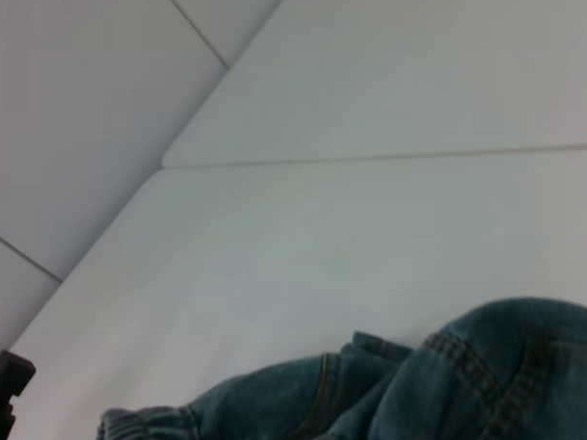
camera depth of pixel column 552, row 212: 361 millimetres
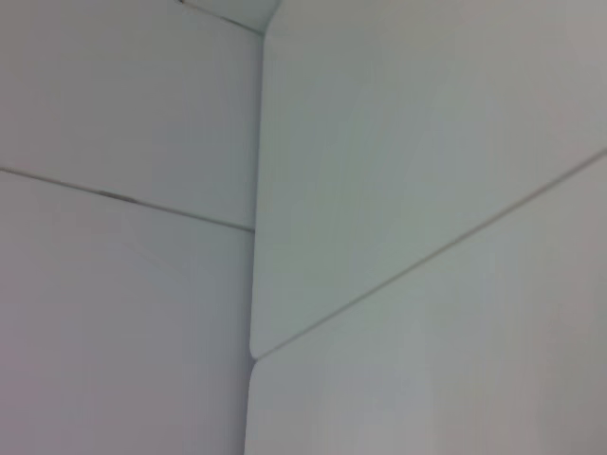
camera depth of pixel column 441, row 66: 507 millimetres
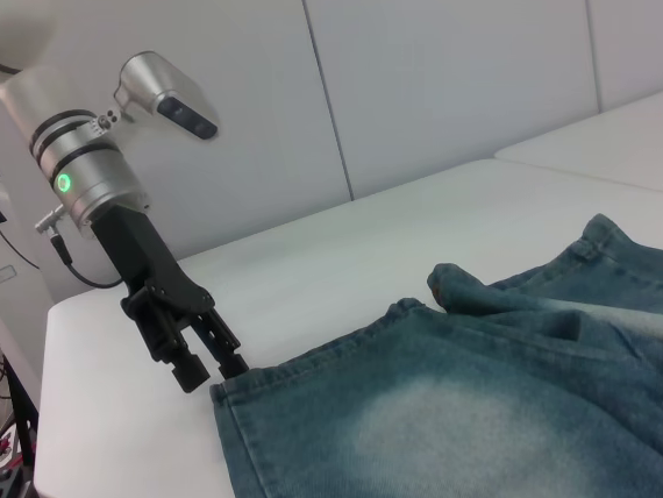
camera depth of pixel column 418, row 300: 552 millimetres
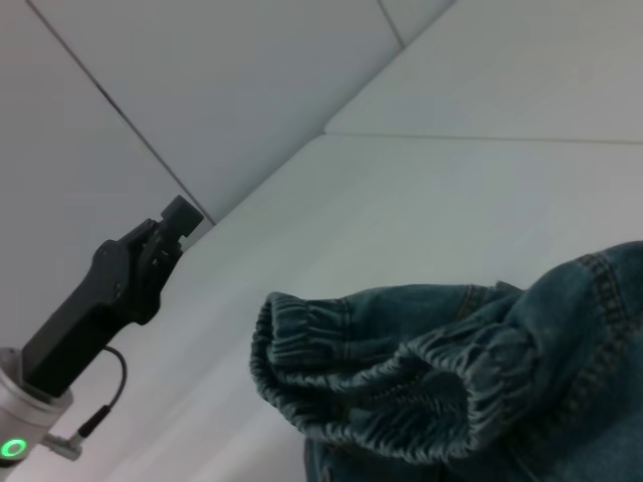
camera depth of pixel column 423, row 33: 930 millimetres
